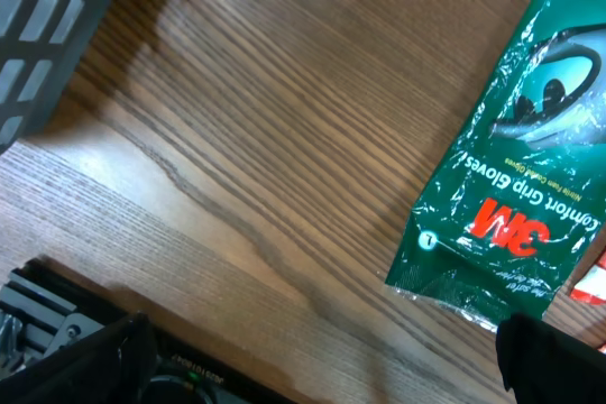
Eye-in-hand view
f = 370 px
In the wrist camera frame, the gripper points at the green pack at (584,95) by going up.
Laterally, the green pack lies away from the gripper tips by 17 cm right.
